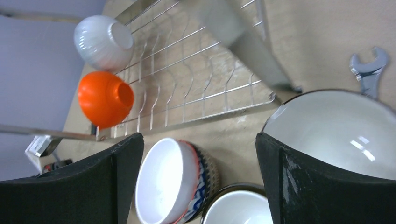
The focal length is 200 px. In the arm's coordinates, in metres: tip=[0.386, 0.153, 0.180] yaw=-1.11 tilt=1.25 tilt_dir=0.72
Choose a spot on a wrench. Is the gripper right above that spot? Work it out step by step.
Wrench: pixel (369, 69)
Where the gripper would land: (273, 152)
Offset right in the picture ≈ 0.120 m
Offset up in the picture ≈ 0.086 m
Picture right, in the arm's axes = (cos(yaw), sin(yaw)) = (cos(-1.11), sin(-1.11)) = (0.445, -0.896)
Picture up, in the arm's axes = (-sin(yaw), cos(yaw)) = (0.896, 0.445)
Move = offset right · picture right + offset up · picture up = 0.120 · (0.445, -0.896) + 0.086 · (0.896, 0.445) = (0.130, -0.069) m
Target = tip + move = (0.386, 0.153) + (0.130, -0.069) = (0.516, 0.084) m
Distance to move = √(0.130² + (-0.069)²) = 0.147 m
Lined up (within 0.02 m)? 0.147 ≥ 0.02, so no
